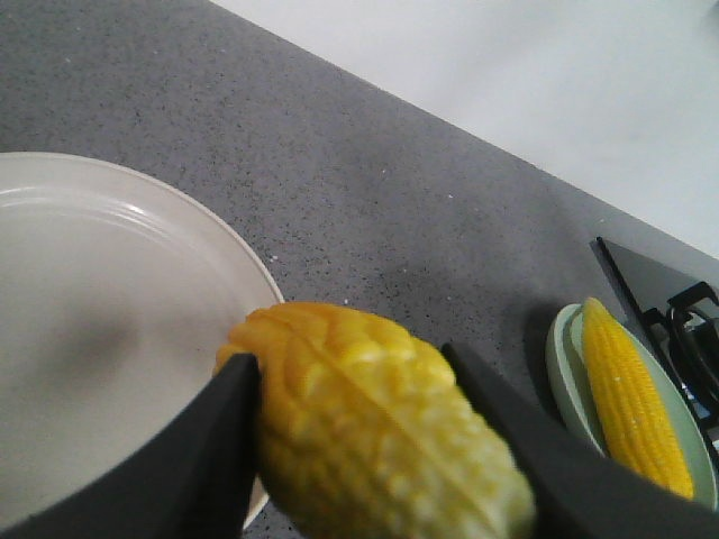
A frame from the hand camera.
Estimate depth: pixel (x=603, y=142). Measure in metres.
0.715 metres.
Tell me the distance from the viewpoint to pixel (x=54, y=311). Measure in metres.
0.231 metres.
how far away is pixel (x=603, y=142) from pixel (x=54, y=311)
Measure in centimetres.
68.4 centimetres.
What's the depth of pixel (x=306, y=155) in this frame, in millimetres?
413 millimetres.
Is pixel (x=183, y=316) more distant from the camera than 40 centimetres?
No.
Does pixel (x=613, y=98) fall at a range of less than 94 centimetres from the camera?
Yes.
